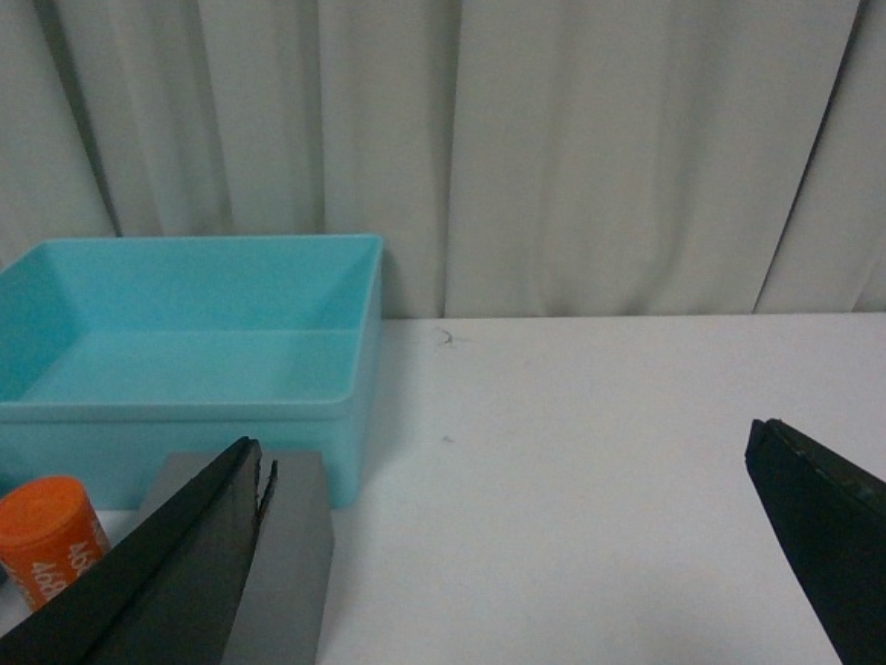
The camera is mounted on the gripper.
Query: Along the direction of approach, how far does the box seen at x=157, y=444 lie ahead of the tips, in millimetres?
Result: 206 mm
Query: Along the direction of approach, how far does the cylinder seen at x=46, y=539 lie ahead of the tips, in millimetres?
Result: 128 mm
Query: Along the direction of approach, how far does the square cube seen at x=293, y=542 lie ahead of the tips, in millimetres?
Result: 122 mm
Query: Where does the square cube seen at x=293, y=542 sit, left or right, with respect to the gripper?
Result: Left
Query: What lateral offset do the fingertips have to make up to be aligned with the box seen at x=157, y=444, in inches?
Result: 7.1 in to the left
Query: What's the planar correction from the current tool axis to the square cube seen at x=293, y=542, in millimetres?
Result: 76 mm to the left; 178 mm down
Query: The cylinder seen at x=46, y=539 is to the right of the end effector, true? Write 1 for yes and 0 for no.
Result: 0
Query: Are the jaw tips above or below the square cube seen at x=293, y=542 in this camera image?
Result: Above
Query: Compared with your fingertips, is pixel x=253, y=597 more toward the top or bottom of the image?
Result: Bottom
